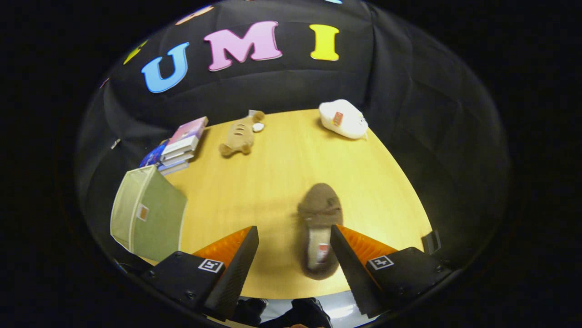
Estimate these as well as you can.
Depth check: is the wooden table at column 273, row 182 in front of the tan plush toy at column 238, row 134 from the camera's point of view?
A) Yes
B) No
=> A
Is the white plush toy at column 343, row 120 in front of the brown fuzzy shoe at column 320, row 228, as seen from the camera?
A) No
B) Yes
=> A
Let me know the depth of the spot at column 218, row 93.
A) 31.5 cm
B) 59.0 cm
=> B
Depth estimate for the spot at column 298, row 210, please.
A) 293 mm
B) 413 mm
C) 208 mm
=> A
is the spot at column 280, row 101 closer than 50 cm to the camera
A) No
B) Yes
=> A
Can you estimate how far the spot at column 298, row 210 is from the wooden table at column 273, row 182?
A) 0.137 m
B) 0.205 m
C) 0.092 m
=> A
